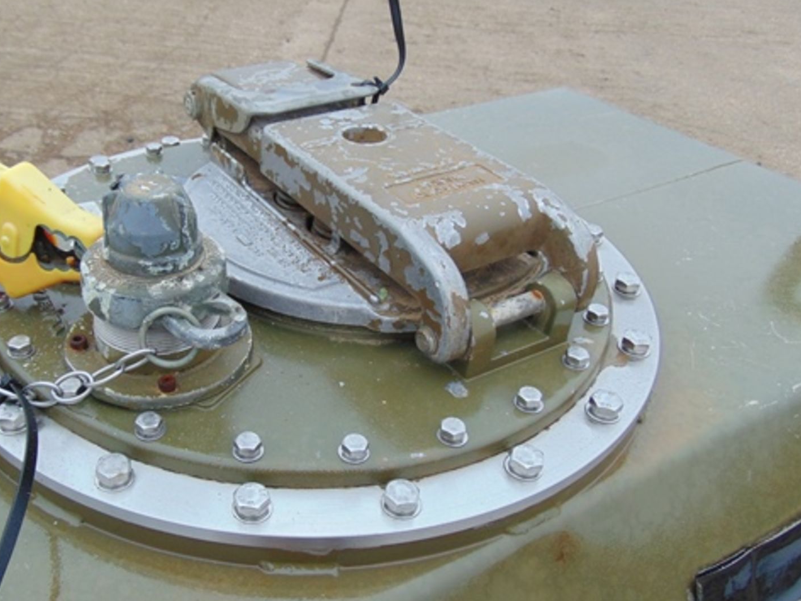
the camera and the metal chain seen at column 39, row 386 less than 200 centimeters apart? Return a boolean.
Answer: True
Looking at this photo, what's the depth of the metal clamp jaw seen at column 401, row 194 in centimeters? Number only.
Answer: 78.9
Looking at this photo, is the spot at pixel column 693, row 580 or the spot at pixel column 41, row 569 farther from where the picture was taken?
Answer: spot at pixel column 693, row 580
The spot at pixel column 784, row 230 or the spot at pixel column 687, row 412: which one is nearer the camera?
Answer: spot at pixel column 687, row 412
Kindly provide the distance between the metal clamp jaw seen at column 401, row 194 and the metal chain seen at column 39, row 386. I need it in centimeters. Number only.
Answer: 27.3
